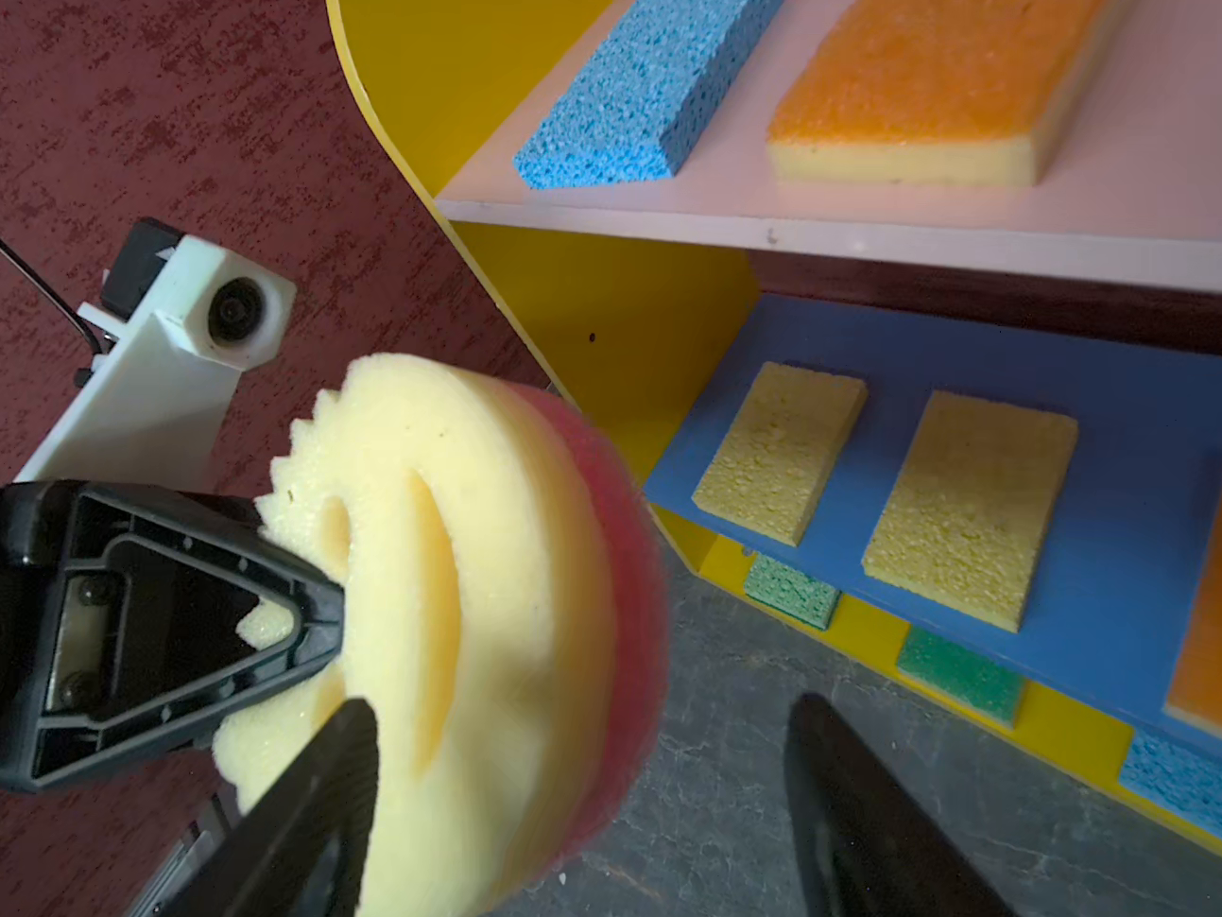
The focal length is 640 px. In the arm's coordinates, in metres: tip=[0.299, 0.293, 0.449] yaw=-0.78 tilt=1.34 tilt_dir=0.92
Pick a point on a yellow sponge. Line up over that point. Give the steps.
Yellow sponge: at (956, 541)
Spot straight below the gripper: (574, 746)
Offset right in the picture: about 0.096 m
Offset up in the picture: about 0.164 m
Picture right, in the arm's axes = (cos(yaw), sin(yaw)) = (cos(-0.78), sin(-0.78)) = (0.711, -0.703)
Picture up, in the arm's axes = (-sin(yaw), cos(yaw)) = (0.703, 0.711)
Move = offset right * picture right + offset up * picture up = 0.096 * (0.711, -0.703) + 0.164 * (0.703, 0.711) = (0.184, 0.049) m
Goal = tip + move = (0.299, 0.293) + (0.184, 0.049) = (0.483, 0.342) m
Length of the move = sqrt(0.184^2 + 0.049^2) = 0.190 m
Lined up to begin with (within 0.02 m)? 0.190 >= 0.02, so no
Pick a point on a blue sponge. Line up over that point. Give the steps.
Blue sponge: at (623, 127)
Spot straight below the gripper: (574, 746)
Offset right in the picture: about 0.023 m
Offset up in the picture: about 0.197 m
Picture right, in the arm's axes = (cos(yaw), sin(yaw)) = (cos(-0.78), sin(-0.78)) = (0.711, -0.703)
Picture up, in the arm's axes = (-sin(yaw), cos(yaw)) = (0.703, 0.711)
Move = offset right * picture right + offset up * picture up = 0.023 * (0.711, -0.703) + 0.197 * (0.703, 0.711) = (0.155, 0.124) m
Goal = tip + move = (0.299, 0.293) + (0.155, 0.124) = (0.454, 0.417) m
Length of the move = sqrt(0.155^2 + 0.124^2) = 0.198 m
Lined up to begin with (within 0.02 m)? 0.198 >= 0.02, so no
